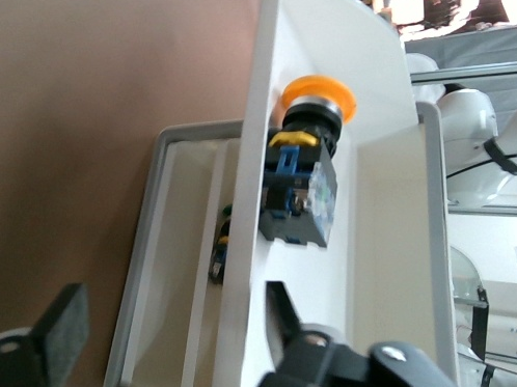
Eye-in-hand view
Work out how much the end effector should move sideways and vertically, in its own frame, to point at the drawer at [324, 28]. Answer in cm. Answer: It's 9.8 cm right and 13.6 cm up in the gripper's frame.
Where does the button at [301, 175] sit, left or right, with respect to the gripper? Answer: right
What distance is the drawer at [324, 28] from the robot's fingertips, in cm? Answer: approx 21.7 cm
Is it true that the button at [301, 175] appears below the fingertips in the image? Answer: No.
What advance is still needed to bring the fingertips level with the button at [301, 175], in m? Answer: 0.040 m from the fingertips.
